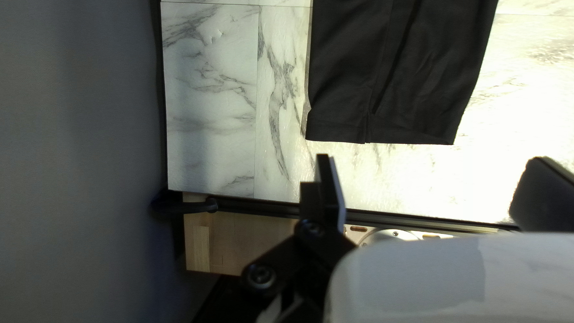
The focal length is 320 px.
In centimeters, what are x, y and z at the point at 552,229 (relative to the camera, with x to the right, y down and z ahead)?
(10.1, 2.3, 12.4)

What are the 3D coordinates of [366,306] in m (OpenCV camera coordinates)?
(0.015, 0.027, 0.064)

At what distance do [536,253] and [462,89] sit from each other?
462 mm

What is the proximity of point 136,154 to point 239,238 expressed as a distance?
0.232m

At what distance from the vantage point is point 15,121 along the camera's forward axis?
31.6 centimetres

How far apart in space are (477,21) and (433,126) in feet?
0.497

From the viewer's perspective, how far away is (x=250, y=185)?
56.1 cm

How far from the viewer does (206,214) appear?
0.596m

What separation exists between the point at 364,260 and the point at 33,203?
39.6cm

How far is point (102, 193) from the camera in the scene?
440 mm

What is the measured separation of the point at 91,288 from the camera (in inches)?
17.11

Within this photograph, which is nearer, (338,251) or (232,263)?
(338,251)

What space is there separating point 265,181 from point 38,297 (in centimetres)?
33.3

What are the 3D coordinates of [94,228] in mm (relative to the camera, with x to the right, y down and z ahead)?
(-259, 80, 431)

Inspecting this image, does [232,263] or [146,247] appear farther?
[232,263]

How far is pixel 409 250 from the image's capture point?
2.93 inches

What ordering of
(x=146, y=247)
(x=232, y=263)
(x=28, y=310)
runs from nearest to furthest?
(x=28, y=310), (x=146, y=247), (x=232, y=263)

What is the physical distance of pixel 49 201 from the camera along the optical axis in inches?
14.20

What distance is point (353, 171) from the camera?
1.738 ft

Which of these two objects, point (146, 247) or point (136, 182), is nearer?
point (136, 182)

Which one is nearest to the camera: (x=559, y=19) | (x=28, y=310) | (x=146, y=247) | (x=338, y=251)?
(x=338, y=251)

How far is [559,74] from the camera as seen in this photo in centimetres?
45.1
